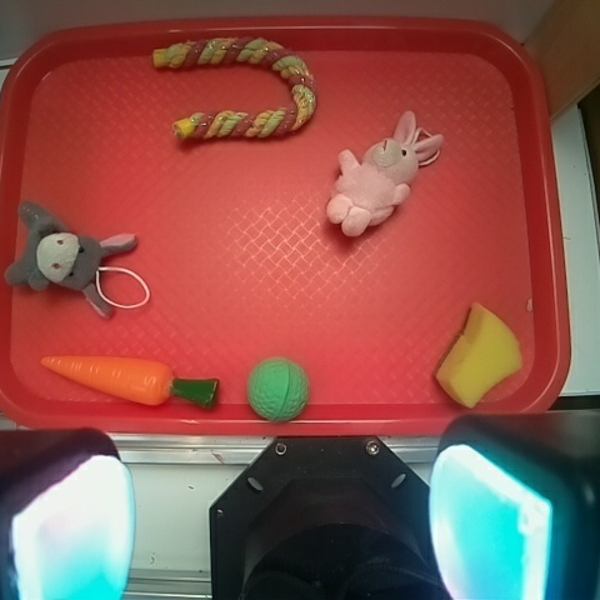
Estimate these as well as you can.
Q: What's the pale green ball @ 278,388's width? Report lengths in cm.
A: A gripper closing on the pale green ball @ 278,388 needs an opening of about 3.7cm.
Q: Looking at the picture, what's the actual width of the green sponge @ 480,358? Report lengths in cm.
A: The width across the green sponge @ 480,358 works out to 3.9cm.
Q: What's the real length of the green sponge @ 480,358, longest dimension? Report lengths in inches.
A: The overall length of the green sponge @ 480,358 works out to 2.3in.
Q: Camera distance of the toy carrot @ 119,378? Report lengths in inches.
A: Looking through the camera, the toy carrot @ 119,378 is about 10.7in away.
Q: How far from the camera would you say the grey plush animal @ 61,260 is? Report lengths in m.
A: In camera coordinates, the grey plush animal @ 61,260 has a depth of 0.268m.
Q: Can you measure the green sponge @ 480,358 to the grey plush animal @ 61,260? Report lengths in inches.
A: The distance of the green sponge @ 480,358 from the grey plush animal @ 61,260 is about 10.8in.
